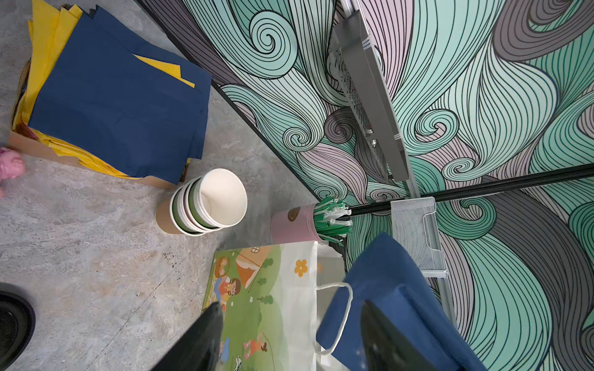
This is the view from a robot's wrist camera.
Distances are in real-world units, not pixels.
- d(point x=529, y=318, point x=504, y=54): 65.1 cm
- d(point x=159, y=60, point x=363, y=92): 40.0 cm
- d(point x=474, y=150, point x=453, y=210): 24.3 cm
